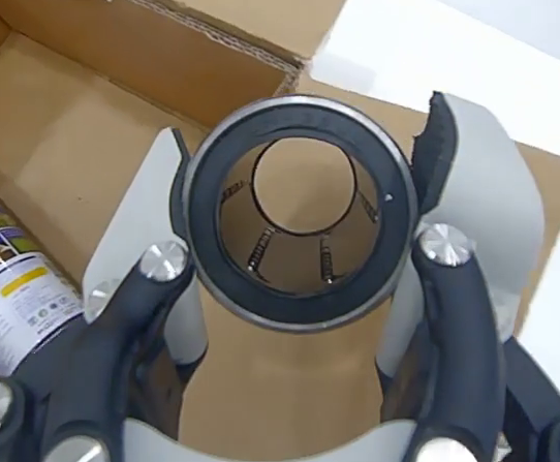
the point at 181,80 depth from viewpoint: 32.4 centimetres
the point at 542,93 or the point at 57,296 farther away: the point at 542,93
the point at 201,94 depth from viewpoint: 33.0 centimetres
3D dist the point at 201,94 to the point at 542,93: 27.2 centimetres
camera depth of the point at 64,203: 39.0 centimetres
the point at 97,184 depth (from camera): 39.2 centimetres
